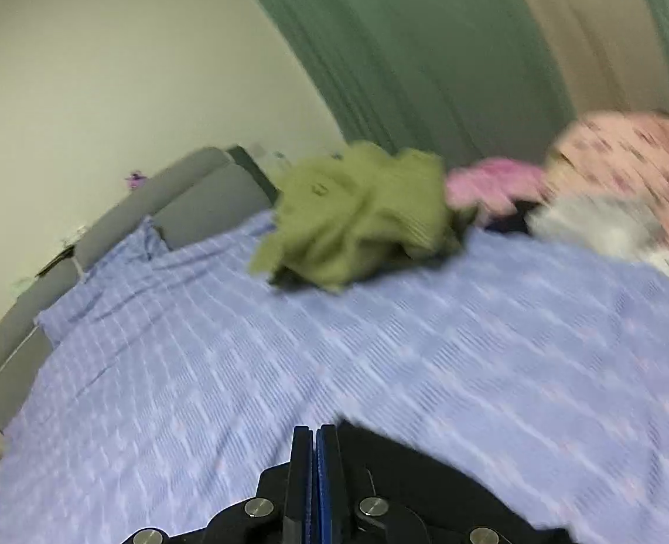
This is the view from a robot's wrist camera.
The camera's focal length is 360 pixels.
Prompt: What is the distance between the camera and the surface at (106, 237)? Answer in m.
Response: 1.402 m

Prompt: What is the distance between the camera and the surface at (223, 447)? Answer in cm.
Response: 45.5 cm

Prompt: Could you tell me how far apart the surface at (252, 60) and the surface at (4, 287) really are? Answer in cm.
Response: 179.5 cm

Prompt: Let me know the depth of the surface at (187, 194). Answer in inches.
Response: 59.8 in

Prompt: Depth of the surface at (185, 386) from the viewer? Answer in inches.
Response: 24.7 in

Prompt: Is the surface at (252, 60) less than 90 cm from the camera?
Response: no

